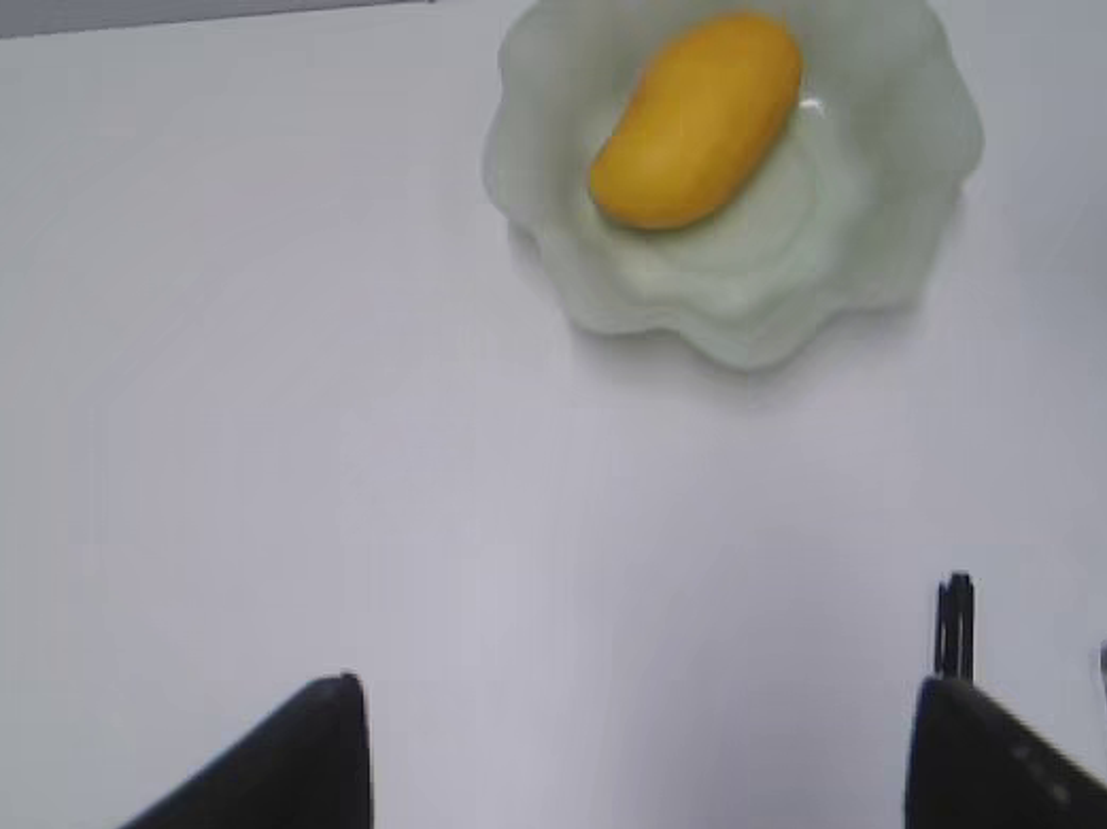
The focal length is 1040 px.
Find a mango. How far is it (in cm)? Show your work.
Pixel: (712, 100)
Edges: (636, 87), (763, 157)
Span in the image = sqrt((763 - 636)^2 + (157 - 87)^2) = 145 px
True span ≈ 6.4 cm
Distance from the camera = focal length * true span / span in the image = 1040 * 6.4 / 145 = 45.9 cm
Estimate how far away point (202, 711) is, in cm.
43.6
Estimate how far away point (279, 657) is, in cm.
44.2
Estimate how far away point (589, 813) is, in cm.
42.2
